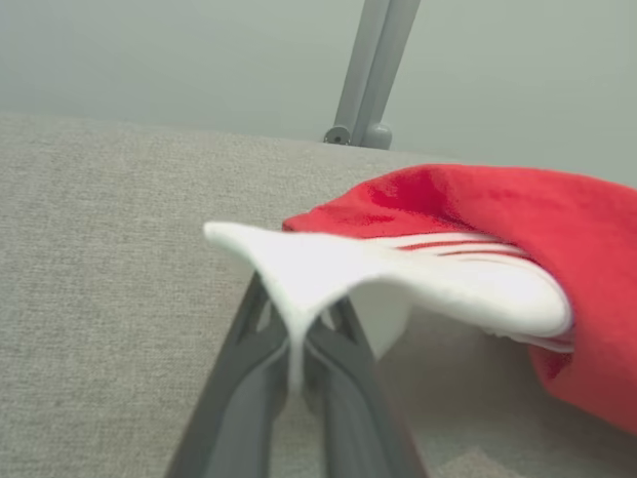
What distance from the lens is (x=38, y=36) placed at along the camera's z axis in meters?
0.54

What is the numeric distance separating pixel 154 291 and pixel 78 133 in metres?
0.15

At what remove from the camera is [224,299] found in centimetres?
20.0

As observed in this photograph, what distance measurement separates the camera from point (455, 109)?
72.1cm

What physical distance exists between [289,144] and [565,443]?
0.24m

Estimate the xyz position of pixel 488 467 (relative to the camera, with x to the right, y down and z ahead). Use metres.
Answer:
(0.056, 0.075, 0.169)

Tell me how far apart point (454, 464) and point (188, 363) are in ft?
0.31

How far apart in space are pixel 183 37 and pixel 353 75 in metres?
0.22

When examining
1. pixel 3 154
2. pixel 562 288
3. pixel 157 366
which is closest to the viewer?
pixel 562 288

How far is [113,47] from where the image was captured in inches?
22.15

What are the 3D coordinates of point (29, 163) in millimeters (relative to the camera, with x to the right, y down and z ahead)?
(-150, -39, 249)

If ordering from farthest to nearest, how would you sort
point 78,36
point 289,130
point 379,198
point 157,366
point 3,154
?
point 289,130 > point 78,36 > point 3,154 > point 379,198 > point 157,366

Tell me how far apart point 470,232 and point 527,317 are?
1.54 inches

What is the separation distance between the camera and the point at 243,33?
1.921ft

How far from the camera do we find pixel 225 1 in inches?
22.02

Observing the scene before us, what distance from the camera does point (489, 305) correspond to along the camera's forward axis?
0.435 ft

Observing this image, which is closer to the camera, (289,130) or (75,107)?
(75,107)

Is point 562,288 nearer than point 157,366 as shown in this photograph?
Yes

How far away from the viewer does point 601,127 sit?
2.579 ft

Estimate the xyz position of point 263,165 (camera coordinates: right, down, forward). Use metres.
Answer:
(-0.034, -0.045, 0.303)

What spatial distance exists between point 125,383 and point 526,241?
0.439 feet

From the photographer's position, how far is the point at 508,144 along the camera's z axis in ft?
2.54

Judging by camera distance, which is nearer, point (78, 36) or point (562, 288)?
point (562, 288)
